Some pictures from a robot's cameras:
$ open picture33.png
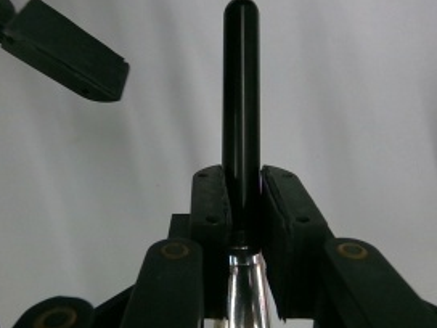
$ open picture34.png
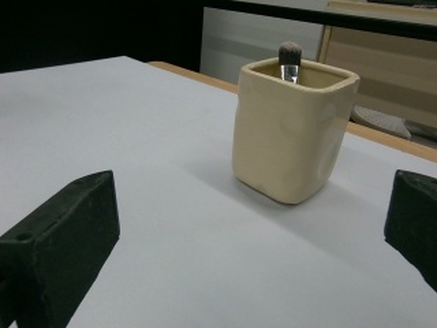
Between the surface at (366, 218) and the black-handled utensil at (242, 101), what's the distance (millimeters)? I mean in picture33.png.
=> 151 mm
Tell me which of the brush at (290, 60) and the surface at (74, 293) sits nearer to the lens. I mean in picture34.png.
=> the surface at (74, 293)
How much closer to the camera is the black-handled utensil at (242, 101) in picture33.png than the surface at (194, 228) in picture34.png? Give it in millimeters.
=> 142 mm
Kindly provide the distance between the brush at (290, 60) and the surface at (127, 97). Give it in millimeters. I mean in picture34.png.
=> 289 mm
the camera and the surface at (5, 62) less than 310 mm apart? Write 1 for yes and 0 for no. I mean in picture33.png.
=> 1
